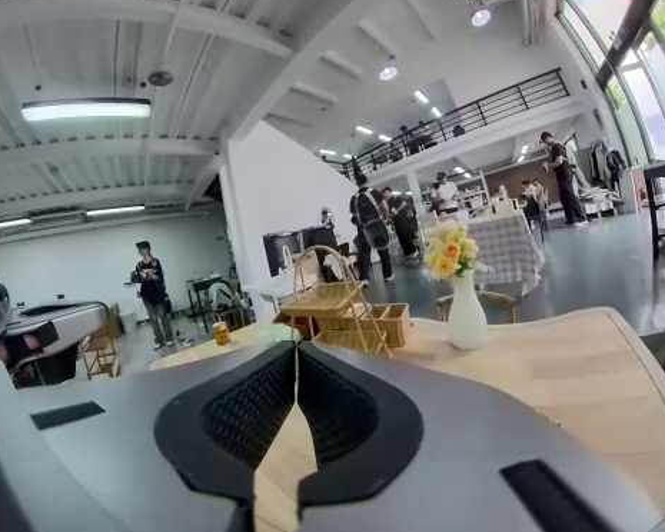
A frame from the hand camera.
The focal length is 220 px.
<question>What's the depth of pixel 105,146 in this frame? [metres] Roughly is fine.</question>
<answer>I'd estimate 1.5 m.</answer>
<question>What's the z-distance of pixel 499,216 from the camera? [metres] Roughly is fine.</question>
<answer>Roughly 1.5 m.</answer>
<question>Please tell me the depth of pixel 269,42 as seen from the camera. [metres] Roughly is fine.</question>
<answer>It's roughly 1.1 m from the lens.</answer>
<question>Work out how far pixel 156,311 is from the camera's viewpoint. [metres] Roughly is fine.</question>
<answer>The camera is 2.7 m from pixel 156,311.</answer>
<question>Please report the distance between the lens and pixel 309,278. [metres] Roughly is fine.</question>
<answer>The camera is 2.0 m from pixel 309,278.</answer>
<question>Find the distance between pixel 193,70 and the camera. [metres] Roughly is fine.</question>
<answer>About 1.2 m.</answer>
